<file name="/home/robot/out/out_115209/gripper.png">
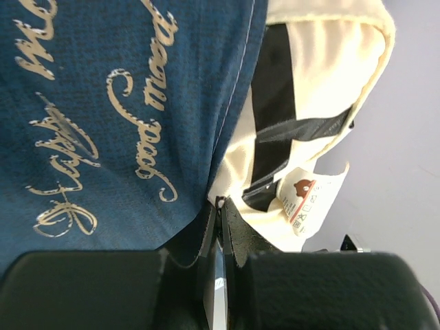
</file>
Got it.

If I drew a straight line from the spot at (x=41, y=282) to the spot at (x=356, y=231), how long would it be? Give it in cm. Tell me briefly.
92.2 centimetres
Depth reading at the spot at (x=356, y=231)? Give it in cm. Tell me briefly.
Estimated at 82.3 centimetres.
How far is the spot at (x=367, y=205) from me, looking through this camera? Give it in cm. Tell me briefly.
Looks like 79.5 centimetres.
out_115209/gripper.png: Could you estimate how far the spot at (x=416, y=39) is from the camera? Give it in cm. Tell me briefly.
Roughly 67.8 centimetres.
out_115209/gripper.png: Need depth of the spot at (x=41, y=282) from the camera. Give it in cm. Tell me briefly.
It's about 3.3 centimetres away.
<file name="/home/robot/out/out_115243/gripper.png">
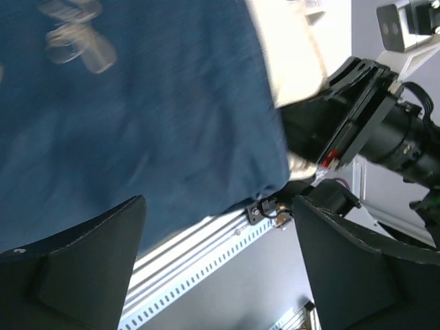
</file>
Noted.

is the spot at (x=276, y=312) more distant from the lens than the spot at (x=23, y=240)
yep
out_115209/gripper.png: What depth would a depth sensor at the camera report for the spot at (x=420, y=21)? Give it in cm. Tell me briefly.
Roughly 67.1 centimetres.
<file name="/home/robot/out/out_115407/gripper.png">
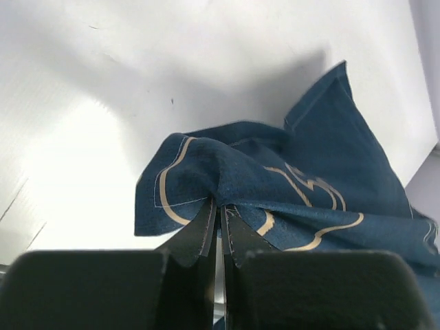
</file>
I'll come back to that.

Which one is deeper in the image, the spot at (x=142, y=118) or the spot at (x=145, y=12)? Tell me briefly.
The spot at (x=142, y=118) sits farther back.
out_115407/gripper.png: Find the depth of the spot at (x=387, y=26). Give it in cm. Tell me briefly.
Its depth is about 49.0 centimetres.
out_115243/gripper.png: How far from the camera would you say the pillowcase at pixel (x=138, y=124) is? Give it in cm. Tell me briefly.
Its depth is about 22.5 centimetres.
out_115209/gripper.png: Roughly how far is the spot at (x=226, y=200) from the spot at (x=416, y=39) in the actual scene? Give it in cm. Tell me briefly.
approx 80.5 centimetres
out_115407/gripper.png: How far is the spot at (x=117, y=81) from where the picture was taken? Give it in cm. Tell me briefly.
It's roughly 29.3 centimetres from the lens.
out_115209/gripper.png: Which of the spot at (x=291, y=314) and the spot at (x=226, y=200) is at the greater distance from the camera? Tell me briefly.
The farther one is the spot at (x=226, y=200).
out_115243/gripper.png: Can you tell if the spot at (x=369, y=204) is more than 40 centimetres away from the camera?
yep
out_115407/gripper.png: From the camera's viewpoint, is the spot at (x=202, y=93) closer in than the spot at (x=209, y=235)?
nope
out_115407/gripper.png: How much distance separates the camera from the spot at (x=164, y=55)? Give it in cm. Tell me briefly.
Estimated at 30.5 centimetres.
